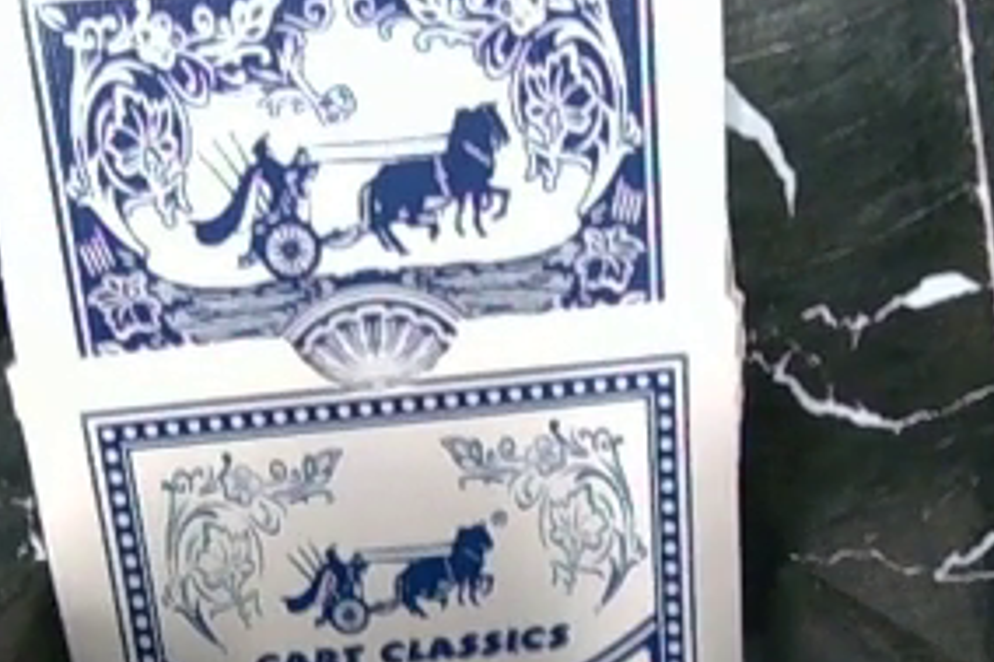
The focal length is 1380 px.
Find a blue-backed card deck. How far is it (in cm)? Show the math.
Pixel: (351, 159)
Opposite edges: (47, 534), (734, 472)
Span in pixels = √((734 − 47)² + (534 − 472)²) = 690 px
Real span ≈ 6.4 cm
Distance from the camera = focal length × real span ÷ span in pixels = 1380 × 6.4 ÷ 690 = 12.8 cm
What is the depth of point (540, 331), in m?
0.123
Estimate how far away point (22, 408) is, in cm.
12.4
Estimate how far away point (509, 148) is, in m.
0.118
